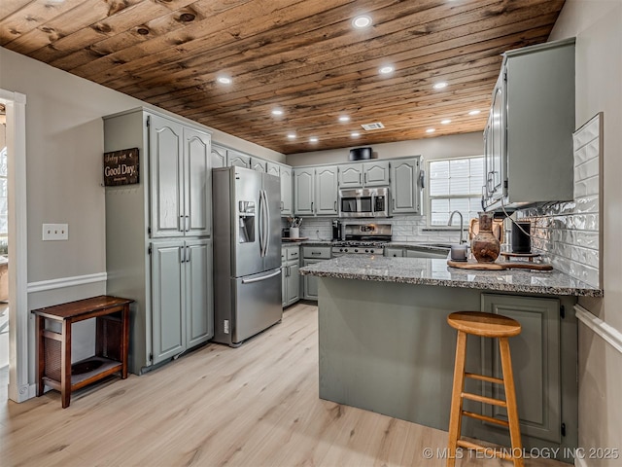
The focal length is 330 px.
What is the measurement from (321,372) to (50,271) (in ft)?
7.16

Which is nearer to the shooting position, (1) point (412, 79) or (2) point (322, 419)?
(2) point (322, 419)

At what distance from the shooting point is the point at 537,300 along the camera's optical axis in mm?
1731

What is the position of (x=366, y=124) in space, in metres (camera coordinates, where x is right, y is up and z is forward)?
(0.72, 1.40, 4.25)

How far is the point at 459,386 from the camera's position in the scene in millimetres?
1624

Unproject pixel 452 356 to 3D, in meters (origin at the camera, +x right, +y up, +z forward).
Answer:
(0.83, -0.72, 1.95)

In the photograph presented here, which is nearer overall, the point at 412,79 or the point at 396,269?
the point at 396,269

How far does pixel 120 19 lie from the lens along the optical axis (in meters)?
2.03

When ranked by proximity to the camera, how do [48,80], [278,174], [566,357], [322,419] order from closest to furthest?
[566,357] < [322,419] < [48,80] < [278,174]

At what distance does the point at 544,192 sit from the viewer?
5.99 ft

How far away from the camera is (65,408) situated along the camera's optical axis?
2.26 meters

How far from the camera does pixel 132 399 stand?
2.38 meters

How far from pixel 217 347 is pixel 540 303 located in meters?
2.83

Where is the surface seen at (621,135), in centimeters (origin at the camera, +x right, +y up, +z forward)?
(117, 37, 125)

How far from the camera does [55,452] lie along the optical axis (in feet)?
5.98

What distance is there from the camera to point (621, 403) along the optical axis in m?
1.24

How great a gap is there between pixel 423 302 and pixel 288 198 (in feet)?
12.3

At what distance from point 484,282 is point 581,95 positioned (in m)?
1.05

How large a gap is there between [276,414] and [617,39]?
101 inches

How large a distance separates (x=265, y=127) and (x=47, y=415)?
3.59m

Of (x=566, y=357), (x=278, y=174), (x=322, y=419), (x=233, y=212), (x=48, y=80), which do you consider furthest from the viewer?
(x=278, y=174)

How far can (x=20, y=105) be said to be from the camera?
2352mm

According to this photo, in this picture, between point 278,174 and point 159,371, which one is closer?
point 159,371
